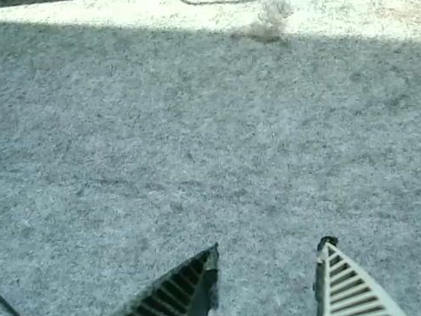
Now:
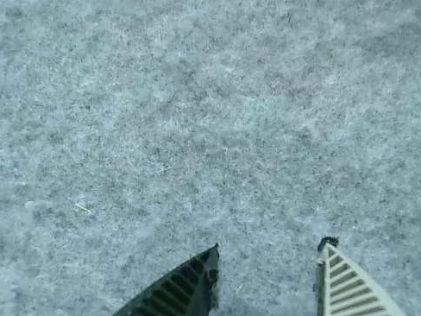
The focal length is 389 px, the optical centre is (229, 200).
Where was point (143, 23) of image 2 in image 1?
[272, 239]
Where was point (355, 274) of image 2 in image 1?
on the gripper
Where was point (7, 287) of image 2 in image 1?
out of view
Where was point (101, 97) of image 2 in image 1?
[230, 288]
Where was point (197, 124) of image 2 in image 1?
out of view
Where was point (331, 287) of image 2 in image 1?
on the gripper
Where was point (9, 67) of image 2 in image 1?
[164, 247]
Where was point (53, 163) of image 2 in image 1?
out of view
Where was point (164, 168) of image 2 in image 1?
out of view
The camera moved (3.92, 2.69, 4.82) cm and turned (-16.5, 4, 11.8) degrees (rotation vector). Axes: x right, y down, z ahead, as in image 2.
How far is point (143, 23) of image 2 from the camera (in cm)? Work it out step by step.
Match in image 1: (272, 239)
Lens distortion: small
With the camera's turn undone = (272, 239) rotated by (16.5, -4, -11.8) degrees = (241, 120)
Parallax in x = 241 − 143 = 98 px
Pixels from centre = 241 − 229 = 12 px
Depth = (focal length × move right − pixels from centre × move ahead) / parallax = (389 × 3.92 − 12 × 4.82) / 98 = (1524.88 − 57.84) / 98 = 1467.04 / 98 = 15.0 cm
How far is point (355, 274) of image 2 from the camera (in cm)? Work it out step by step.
Match in image 1: it moves with the camera, so can't triangulate
Estimated depth ≈ 10.7 cm
